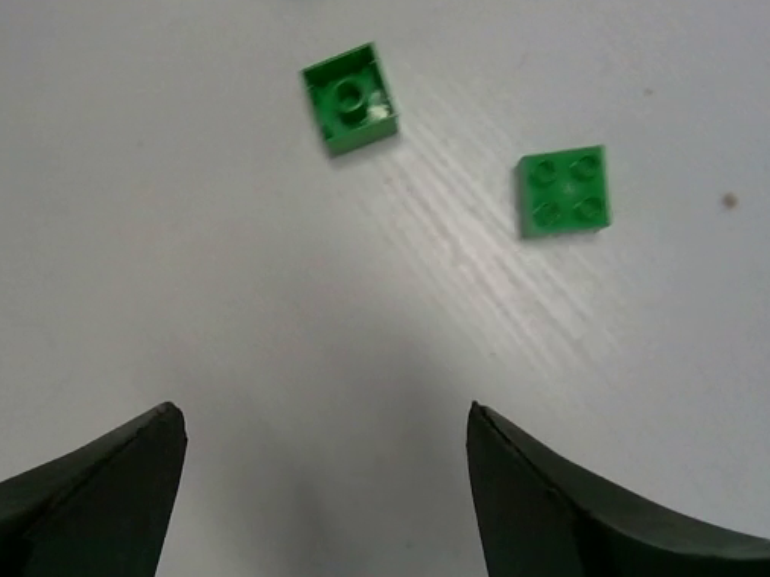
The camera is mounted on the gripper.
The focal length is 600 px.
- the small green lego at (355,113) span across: 0.03 m
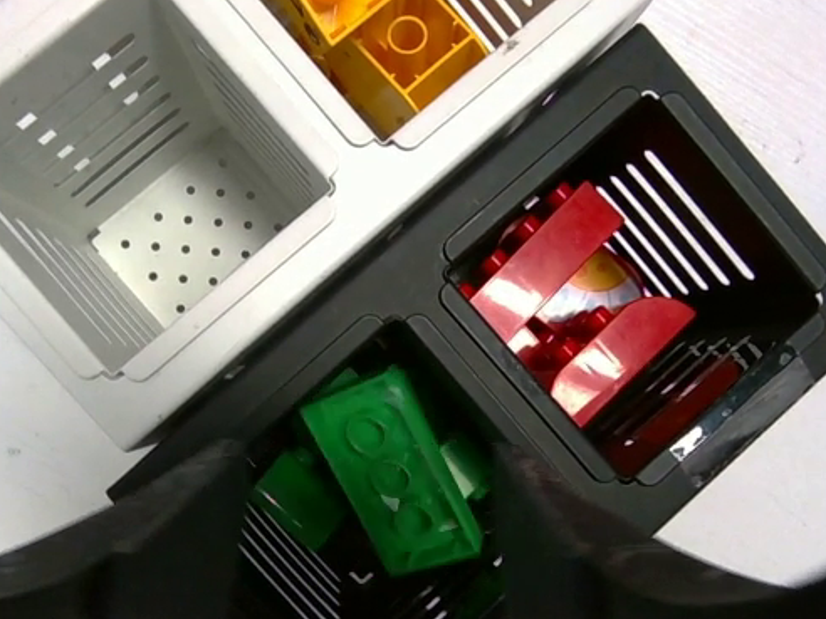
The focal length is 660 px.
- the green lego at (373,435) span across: 0.03 m
